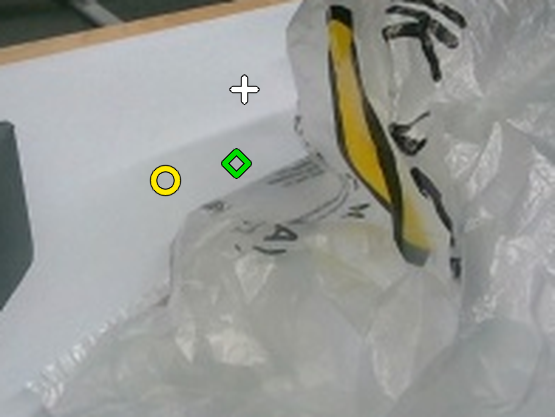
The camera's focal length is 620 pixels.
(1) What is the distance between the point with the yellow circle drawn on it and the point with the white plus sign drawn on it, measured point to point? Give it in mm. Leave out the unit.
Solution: 135
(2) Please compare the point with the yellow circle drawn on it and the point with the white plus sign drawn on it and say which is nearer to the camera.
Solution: point with the yellow circle drawn on it
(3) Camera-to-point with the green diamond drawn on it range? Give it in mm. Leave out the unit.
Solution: 389
